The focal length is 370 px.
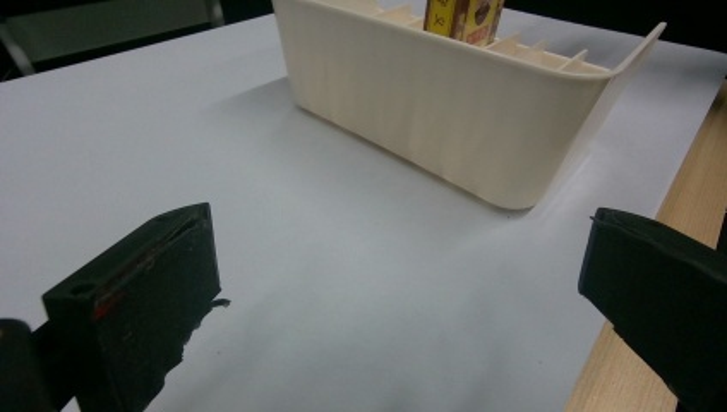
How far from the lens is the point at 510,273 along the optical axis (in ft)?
0.64

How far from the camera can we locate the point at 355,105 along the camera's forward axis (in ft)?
0.84

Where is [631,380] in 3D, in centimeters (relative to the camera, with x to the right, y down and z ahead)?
(11.9, 7.7, 16.3)

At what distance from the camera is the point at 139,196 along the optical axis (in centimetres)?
23.4

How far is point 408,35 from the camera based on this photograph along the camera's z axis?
0.633 feet

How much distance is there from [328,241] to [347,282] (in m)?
0.03

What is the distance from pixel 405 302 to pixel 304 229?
0.240 feet

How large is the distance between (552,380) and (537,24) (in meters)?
0.50

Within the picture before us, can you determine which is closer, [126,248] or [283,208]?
[126,248]

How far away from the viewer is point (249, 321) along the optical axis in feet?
0.56

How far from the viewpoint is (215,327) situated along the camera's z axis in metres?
0.17

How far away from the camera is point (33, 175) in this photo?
9.76 inches

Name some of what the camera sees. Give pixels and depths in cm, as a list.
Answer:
- rack [429, 103]: 21.3 cm

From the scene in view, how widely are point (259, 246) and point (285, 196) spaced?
43 mm

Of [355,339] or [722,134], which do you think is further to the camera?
[722,134]

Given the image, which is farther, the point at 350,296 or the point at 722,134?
the point at 722,134

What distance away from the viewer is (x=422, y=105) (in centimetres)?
21.7

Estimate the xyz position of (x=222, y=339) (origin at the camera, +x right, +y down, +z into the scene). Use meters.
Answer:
(-0.062, 0.059, 0.165)
